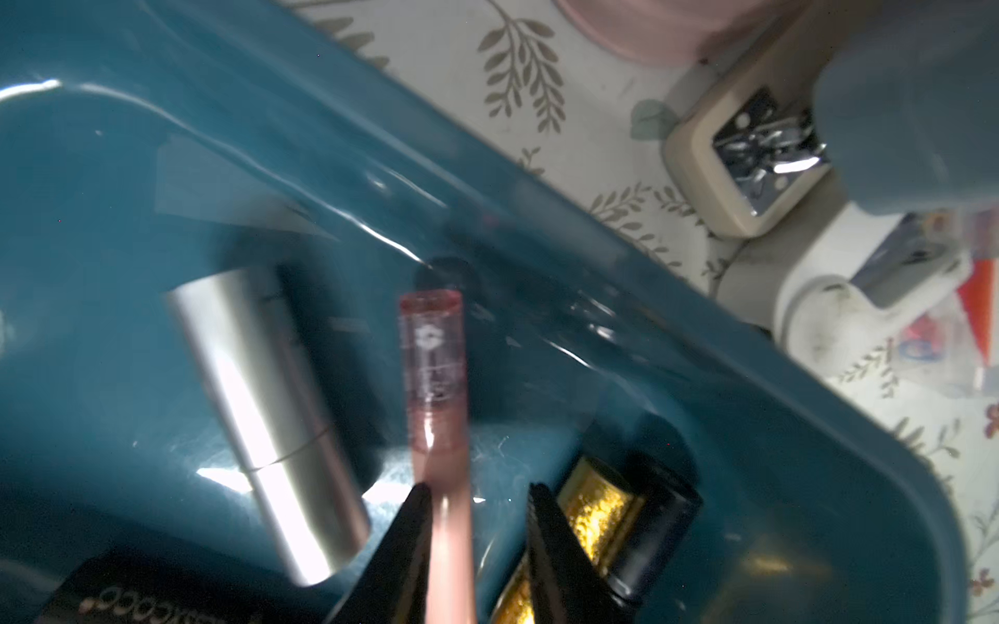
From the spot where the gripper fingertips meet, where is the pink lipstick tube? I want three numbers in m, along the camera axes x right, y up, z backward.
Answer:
[-0.014, 0.037, 0.008]
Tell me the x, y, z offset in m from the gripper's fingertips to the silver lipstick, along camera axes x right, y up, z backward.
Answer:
[-0.053, 0.032, 0.012]
